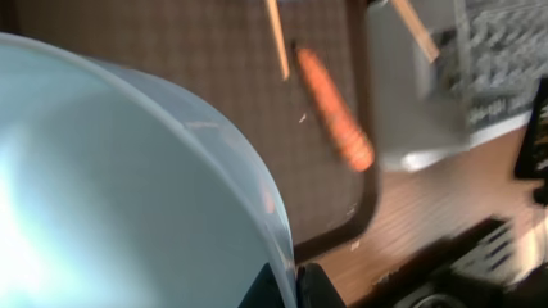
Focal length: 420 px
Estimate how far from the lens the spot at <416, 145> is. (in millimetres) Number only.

396

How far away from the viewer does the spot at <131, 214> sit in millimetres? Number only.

129

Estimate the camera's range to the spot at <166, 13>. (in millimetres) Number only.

284

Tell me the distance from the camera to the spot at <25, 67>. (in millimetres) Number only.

107

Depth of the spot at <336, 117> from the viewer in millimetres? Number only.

362

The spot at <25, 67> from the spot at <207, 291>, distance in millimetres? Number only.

81

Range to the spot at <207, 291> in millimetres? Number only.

130

